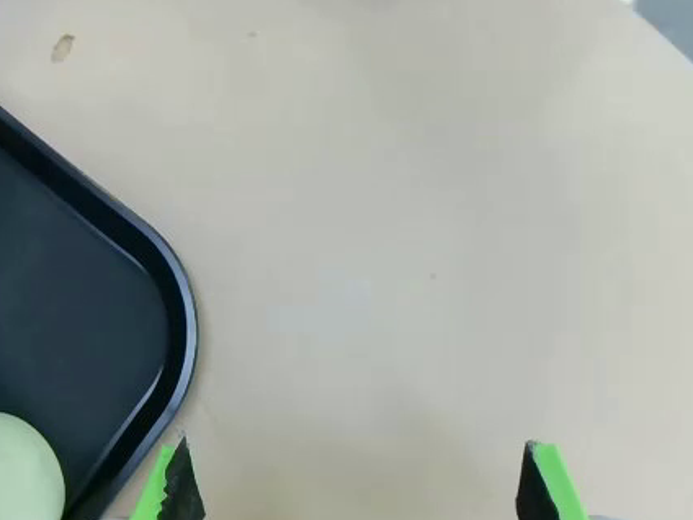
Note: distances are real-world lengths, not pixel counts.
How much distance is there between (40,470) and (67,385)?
0.043 m

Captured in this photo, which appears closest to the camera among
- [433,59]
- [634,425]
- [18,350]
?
[18,350]

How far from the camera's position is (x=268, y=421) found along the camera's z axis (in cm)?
24.2

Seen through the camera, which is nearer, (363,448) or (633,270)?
(363,448)

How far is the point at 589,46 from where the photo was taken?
30.7 centimetres

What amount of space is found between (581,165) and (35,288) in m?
0.268

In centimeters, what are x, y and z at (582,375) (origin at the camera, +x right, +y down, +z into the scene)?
(11.2, 5.4, 26.5)

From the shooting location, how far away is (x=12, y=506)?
15.8cm

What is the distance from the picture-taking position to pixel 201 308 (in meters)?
0.249

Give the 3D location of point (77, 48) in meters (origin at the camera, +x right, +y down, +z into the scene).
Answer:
(-0.135, -0.108, 0.267)

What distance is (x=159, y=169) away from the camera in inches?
10.21

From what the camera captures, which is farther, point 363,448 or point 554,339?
point 554,339

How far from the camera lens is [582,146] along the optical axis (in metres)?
0.291

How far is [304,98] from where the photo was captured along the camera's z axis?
27.5cm

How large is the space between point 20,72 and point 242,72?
11.5cm

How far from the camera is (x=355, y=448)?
244mm

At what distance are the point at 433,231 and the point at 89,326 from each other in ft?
0.518

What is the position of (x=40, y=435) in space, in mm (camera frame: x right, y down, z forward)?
(-130, 73, 223)

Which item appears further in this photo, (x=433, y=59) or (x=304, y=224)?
(x=433, y=59)

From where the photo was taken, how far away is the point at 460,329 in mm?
262

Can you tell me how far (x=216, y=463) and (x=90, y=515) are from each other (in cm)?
5.9

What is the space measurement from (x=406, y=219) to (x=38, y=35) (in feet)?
0.693

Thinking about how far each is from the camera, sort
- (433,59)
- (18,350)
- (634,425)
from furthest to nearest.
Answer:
(433,59) > (634,425) > (18,350)
